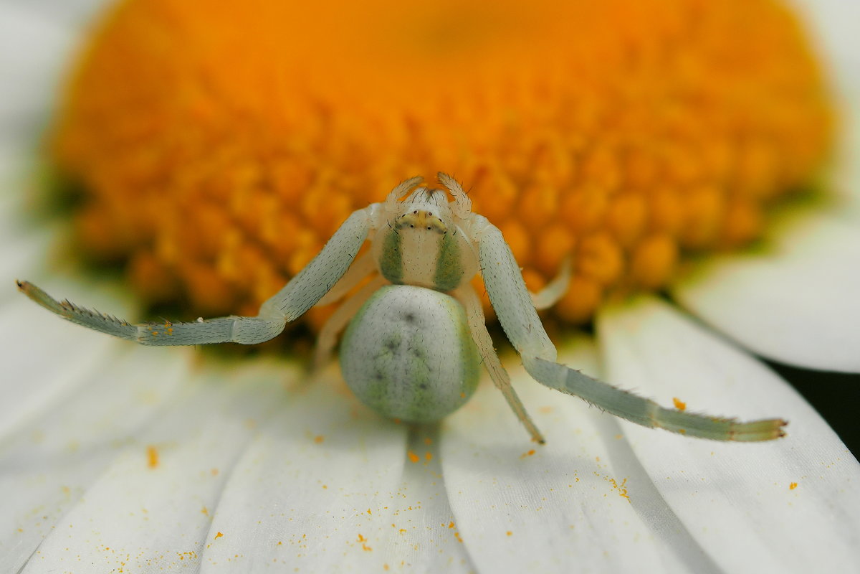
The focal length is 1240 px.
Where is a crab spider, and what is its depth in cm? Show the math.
Position in the image: (421, 318)
Edge pixels: (23, 287), (782, 421)
Size in pixels = sqrt((782 - 23)**2 + (421 - 287)**2) = 771 px
Actual size ~ 2.0 cm
Depth = focal length * actual size / size in pixels = 1240 * 2.0 / 771 = 3.2 cm
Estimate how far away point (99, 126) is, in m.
0.04
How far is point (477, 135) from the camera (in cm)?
3.7
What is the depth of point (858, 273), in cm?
3.7
